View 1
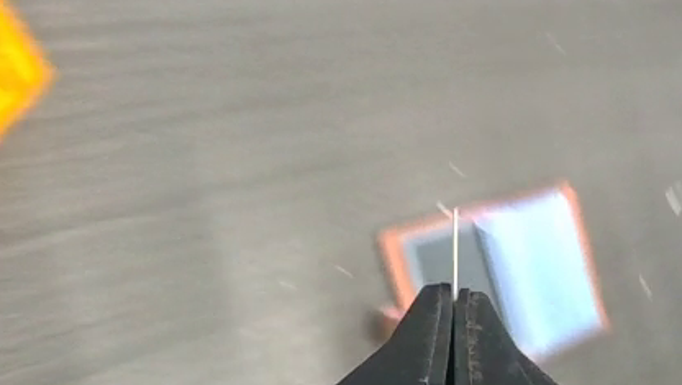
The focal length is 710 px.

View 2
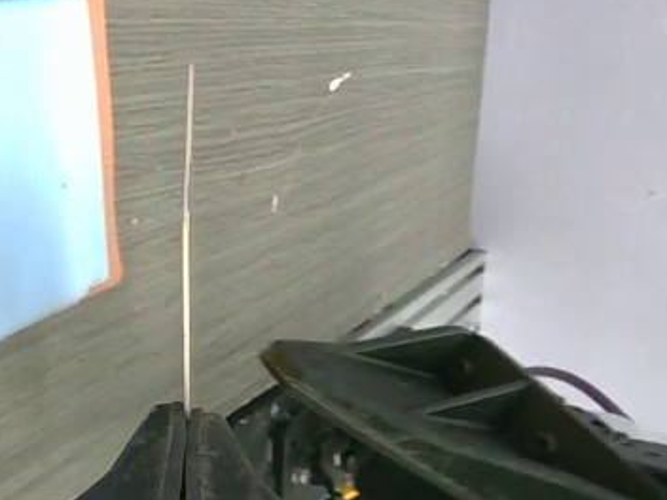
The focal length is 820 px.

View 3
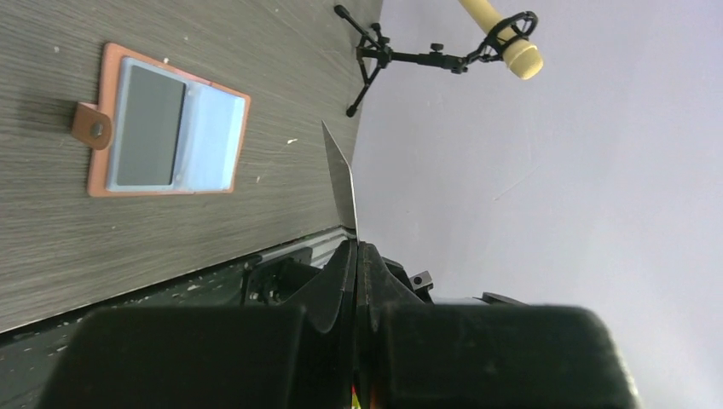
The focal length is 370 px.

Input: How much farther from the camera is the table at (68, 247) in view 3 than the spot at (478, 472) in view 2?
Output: 56 millimetres
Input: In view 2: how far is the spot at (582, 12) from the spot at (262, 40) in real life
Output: approx. 415 millimetres
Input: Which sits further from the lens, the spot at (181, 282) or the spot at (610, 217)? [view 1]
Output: the spot at (610, 217)
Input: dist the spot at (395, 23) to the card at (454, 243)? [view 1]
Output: approx. 144 millimetres
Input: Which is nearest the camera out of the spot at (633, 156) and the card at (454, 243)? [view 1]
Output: the card at (454, 243)
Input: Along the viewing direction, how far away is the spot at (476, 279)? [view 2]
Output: approx. 771 millimetres
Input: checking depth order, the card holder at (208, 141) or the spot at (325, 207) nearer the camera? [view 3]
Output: the card holder at (208, 141)
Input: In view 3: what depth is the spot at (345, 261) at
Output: approx. 118 millimetres
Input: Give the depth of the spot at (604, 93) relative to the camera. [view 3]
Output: approx. 683 millimetres
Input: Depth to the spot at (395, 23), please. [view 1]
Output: approx. 452 millimetres
